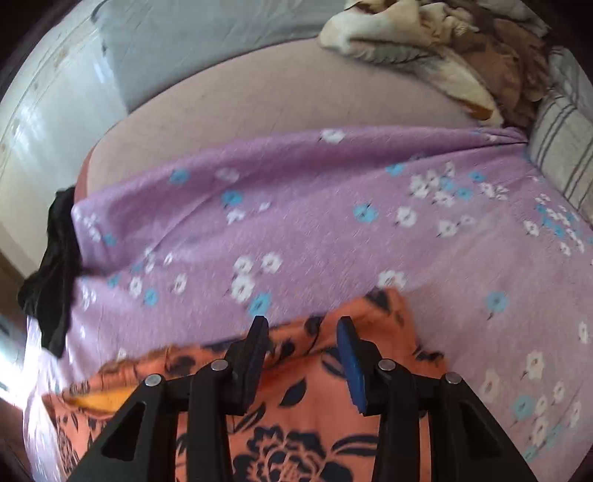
| lens-to-point at (153,205) distance | 235 mm. |
| further back: the point at (297,431) or the point at (347,223) | The point at (347,223). |
| more distant: the point at (327,231) or the point at (242,396) | The point at (327,231). |
